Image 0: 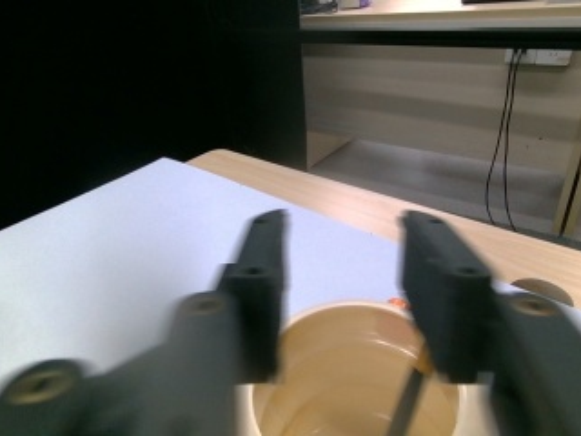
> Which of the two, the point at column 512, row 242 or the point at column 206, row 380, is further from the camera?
point at column 512, row 242
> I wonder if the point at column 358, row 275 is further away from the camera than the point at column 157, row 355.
Yes.
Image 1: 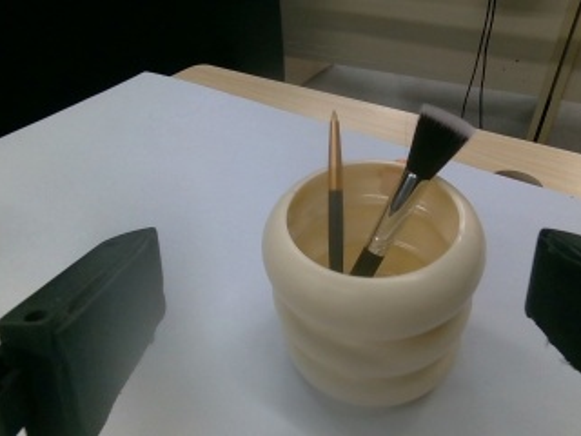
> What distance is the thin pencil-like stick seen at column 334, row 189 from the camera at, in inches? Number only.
7.9
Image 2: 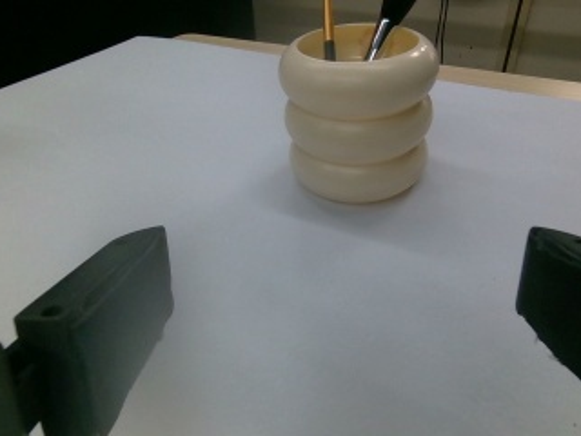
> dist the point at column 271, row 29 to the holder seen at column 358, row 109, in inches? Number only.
67.7
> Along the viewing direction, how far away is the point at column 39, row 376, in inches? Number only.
2.4
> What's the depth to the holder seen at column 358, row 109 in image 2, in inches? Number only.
8.9
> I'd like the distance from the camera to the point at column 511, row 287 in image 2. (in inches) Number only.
8.3
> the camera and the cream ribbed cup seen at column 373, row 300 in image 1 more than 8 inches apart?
No.
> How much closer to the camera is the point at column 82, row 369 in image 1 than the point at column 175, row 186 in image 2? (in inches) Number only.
10.2
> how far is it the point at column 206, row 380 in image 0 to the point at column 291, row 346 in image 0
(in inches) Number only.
5.1
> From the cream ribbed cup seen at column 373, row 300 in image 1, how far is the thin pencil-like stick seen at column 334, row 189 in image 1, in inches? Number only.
2.7
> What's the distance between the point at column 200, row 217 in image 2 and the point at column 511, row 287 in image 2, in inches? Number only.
8.1
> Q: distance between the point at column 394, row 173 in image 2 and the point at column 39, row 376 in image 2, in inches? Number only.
9.1
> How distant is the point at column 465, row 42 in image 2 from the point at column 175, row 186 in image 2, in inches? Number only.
55.3
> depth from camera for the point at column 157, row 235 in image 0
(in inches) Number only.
17.6
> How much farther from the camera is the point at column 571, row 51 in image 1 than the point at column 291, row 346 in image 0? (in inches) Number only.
37.9
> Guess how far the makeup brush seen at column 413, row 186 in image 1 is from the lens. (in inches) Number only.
7.5
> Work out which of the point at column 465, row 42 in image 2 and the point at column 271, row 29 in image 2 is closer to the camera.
point at column 465, row 42 in image 2
